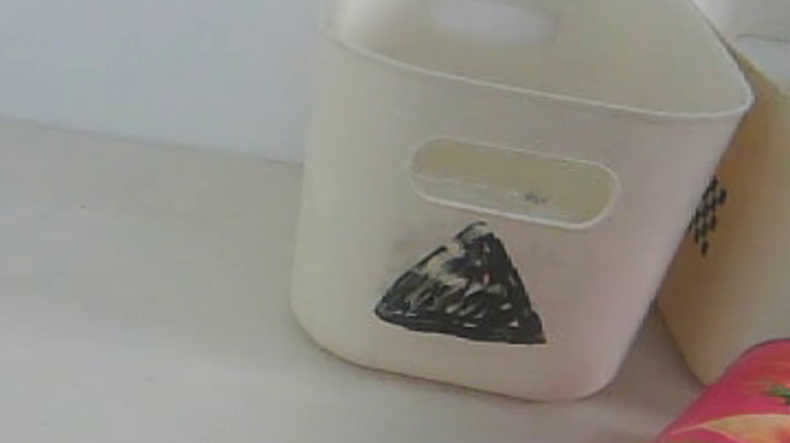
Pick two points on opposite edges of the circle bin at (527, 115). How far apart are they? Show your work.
Physical size: about 15.5 cm
Edges: (310, 132), (693, 209)
Apparent size = sqrt((693 - 310)^2 + (209 - 132)^2) = 391 px
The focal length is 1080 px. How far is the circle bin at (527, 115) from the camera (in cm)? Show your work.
Depth = focal length * physical size / apparent size = 1080 * 15.5 / 391 = 42.8 cm
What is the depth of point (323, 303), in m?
0.478
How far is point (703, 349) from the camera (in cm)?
51.0
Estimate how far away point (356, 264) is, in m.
0.455
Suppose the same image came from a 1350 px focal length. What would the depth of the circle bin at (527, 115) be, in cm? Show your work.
Depth = focal length * physical size / apparent size = 1350 * 15.5 / 391 = 53.5 cm
